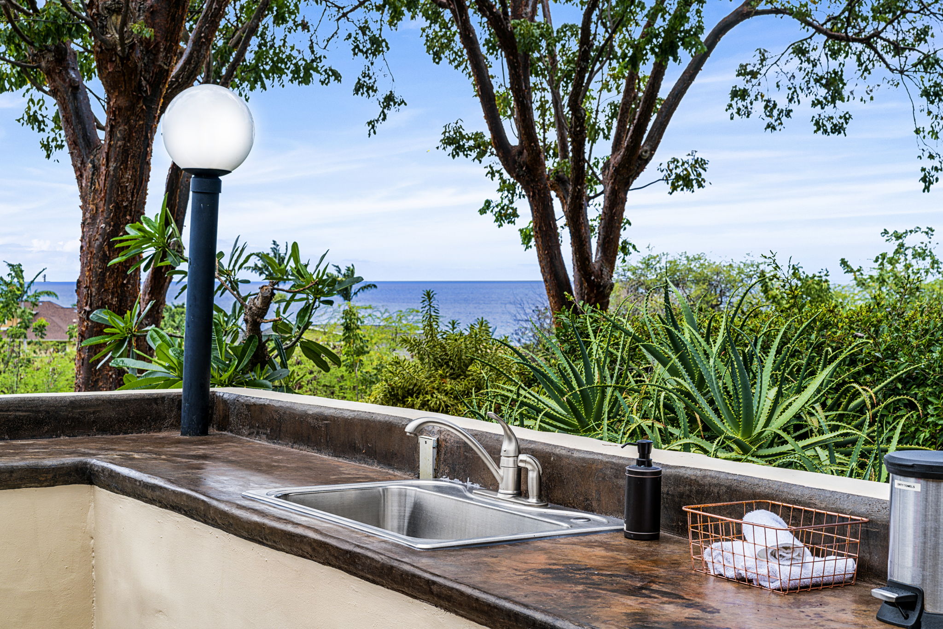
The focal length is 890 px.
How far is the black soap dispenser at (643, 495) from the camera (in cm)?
218.4
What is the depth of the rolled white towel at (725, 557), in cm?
184.6
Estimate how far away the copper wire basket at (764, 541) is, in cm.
184.7
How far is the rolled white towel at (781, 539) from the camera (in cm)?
182.5
